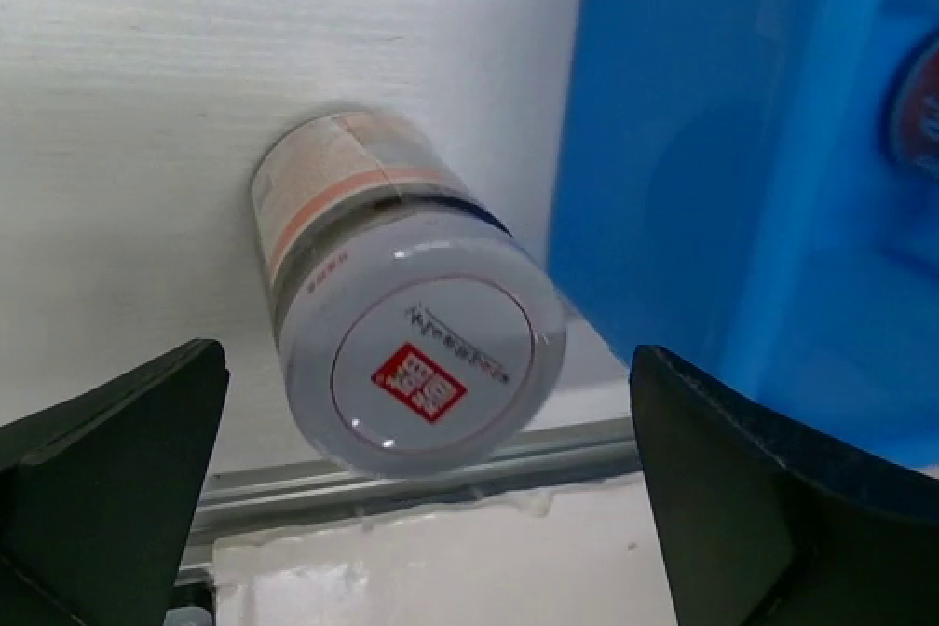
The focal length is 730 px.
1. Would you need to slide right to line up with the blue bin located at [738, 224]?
yes
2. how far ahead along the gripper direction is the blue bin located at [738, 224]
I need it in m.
0.024
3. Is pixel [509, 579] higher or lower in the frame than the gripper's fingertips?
lower
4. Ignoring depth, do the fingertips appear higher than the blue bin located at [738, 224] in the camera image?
no
